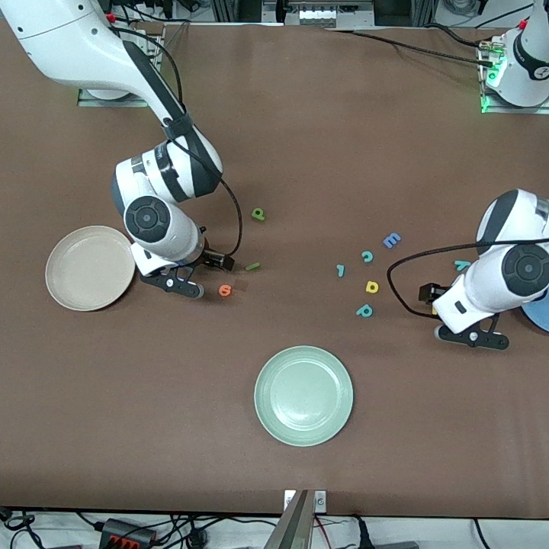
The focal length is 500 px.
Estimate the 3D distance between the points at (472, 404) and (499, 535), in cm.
24.5
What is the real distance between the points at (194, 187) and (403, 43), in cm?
80.9
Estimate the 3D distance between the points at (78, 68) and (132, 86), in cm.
7.2
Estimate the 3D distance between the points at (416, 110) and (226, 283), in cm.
64.8
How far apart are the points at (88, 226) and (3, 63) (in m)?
0.549
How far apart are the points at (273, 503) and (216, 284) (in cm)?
46.8
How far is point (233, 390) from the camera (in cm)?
103.4
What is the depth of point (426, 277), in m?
1.115
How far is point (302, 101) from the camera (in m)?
1.256
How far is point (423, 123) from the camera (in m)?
1.244
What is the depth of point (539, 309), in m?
1.083
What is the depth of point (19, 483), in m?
0.974
